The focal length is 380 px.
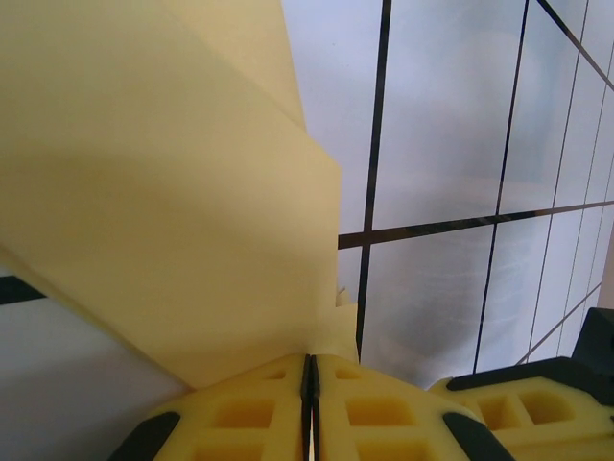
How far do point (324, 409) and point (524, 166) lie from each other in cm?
18.0

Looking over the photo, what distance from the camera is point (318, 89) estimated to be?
0.086 meters

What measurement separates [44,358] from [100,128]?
3.5 cm

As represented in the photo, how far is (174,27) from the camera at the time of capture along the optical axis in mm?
61

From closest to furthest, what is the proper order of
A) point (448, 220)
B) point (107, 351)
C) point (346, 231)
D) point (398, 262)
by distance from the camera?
point (107, 351), point (346, 231), point (398, 262), point (448, 220)

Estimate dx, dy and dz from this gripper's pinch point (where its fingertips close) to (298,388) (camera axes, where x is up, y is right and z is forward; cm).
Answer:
(0.5, -0.3, -2.2)

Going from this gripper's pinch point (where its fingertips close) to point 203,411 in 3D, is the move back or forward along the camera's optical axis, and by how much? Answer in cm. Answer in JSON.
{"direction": "back", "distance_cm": 2.9}

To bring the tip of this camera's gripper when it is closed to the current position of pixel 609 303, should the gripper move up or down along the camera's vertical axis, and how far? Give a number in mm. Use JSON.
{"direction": "down", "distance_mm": 59}

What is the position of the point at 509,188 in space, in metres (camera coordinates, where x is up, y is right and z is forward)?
(0.021, 0.099, 0.183)

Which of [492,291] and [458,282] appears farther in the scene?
[492,291]

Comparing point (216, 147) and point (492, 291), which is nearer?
point (216, 147)

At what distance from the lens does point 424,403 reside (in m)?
0.066

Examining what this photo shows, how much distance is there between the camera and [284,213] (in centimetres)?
8.2

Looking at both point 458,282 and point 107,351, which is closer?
point 107,351

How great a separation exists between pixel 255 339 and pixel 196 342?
14mm

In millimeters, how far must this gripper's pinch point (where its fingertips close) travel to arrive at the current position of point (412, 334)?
57

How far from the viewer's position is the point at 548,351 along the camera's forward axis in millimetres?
309

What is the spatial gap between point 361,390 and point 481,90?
0.125 meters

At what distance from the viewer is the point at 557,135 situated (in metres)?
0.227

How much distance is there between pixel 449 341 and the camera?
161mm

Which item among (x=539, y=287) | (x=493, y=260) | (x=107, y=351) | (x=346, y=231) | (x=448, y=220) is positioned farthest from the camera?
(x=539, y=287)

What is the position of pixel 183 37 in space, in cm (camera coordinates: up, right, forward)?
(3.2, -2.0, 6.2)

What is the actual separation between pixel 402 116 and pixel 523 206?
0.423 feet

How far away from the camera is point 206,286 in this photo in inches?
2.79

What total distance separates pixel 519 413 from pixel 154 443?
0.088 m

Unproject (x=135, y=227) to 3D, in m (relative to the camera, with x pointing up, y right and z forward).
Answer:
(0.001, -0.027, 0.061)

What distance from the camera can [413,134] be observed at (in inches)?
4.56
